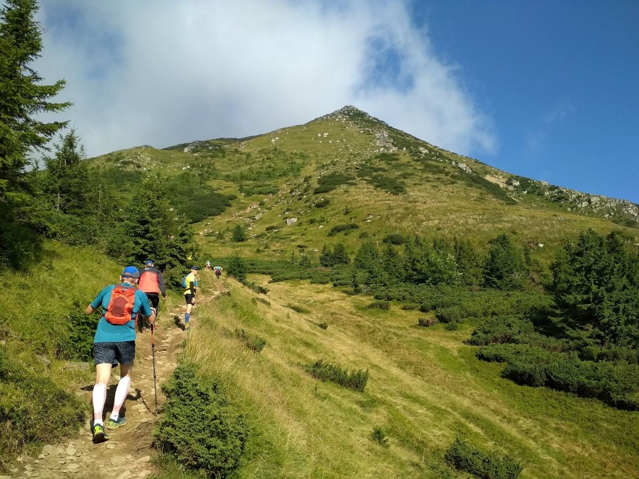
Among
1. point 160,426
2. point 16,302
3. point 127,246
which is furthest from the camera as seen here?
point 127,246

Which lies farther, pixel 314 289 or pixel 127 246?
pixel 314 289

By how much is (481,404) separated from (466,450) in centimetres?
713

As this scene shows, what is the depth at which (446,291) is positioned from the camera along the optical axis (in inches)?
1585

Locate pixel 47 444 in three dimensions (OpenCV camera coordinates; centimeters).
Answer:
(-370, 278, 489)

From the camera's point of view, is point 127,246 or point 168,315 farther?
point 127,246

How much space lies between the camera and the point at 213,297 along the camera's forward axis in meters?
20.8

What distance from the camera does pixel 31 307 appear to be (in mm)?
7688

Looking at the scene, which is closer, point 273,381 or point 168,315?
point 273,381

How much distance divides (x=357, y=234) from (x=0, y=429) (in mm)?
62763

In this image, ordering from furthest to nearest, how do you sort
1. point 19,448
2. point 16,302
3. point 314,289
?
point 314,289, point 16,302, point 19,448

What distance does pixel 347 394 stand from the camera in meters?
14.8

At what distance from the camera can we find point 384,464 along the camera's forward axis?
941 cm

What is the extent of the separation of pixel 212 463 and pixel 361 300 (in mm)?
34070

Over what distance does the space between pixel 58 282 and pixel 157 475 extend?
743cm

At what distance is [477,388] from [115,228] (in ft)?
76.6

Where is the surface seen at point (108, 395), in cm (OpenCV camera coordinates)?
(-390, 288, 664)

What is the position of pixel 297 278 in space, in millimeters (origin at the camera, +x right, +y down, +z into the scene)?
(-2936, 5327, 49000)

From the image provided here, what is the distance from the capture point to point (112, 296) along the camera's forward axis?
17.9 feet

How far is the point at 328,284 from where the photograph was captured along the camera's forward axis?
46.5 m

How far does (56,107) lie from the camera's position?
11.3 meters

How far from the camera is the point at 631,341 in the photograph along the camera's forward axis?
2072 centimetres

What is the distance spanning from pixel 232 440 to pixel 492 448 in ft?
43.2
